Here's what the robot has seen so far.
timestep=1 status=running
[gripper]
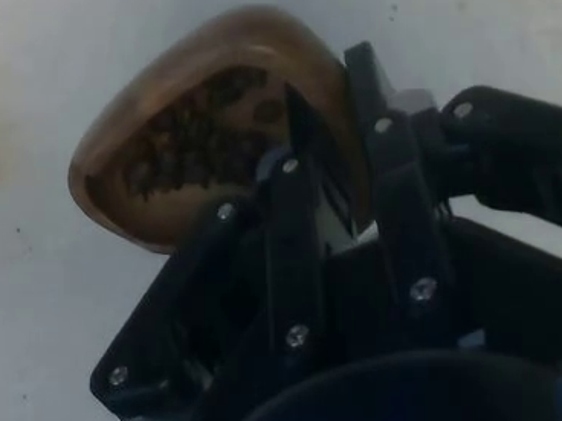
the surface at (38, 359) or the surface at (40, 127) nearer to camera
The surface at (40, 127)

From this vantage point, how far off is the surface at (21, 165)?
0.475 m

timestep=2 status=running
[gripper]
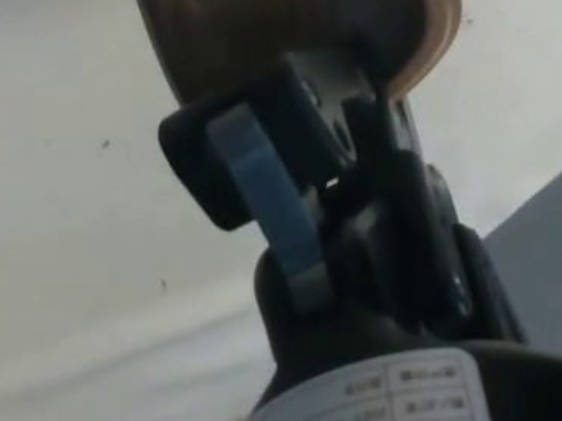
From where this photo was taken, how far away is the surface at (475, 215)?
0.655 m

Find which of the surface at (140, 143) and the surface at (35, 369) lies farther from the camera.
The surface at (35, 369)

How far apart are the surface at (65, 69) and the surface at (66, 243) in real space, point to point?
0.121 m

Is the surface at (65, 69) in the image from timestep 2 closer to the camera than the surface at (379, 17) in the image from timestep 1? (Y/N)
Y

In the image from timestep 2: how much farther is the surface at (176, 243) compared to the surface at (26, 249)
0.065 m

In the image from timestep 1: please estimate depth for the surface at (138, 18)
0.412 m

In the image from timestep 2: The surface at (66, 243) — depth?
0.431 m

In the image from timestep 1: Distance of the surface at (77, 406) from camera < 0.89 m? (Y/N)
Y

